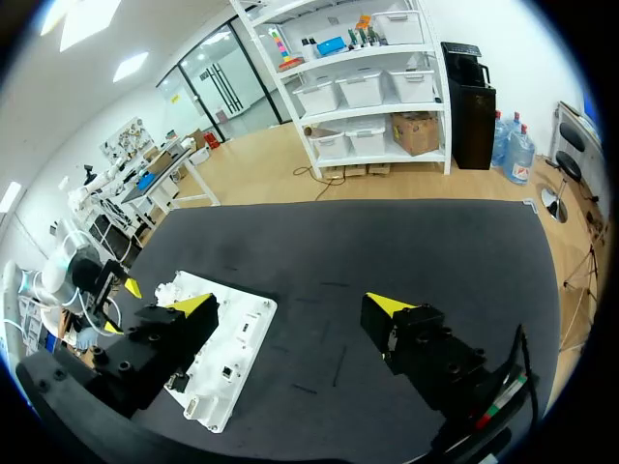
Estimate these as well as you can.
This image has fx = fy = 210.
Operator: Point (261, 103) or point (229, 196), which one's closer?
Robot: Point (229, 196).
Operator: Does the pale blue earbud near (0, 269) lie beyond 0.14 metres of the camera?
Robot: Not in the image.
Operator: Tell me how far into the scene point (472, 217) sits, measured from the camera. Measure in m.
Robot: 0.252 metres.
